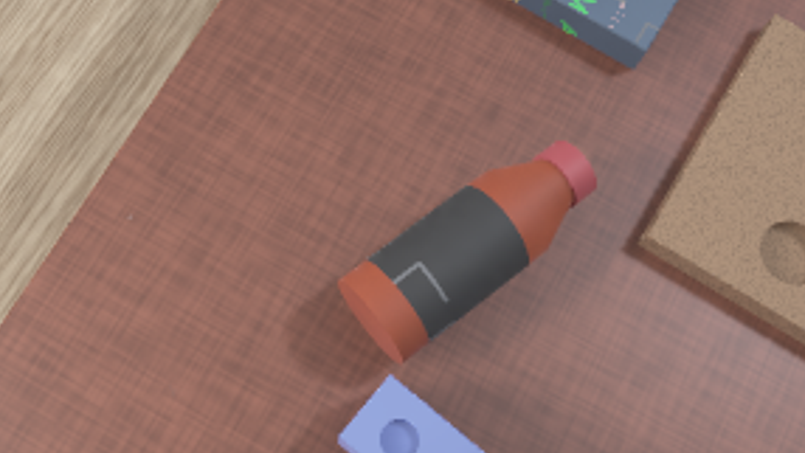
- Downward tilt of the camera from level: 72°
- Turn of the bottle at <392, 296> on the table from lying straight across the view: 39°
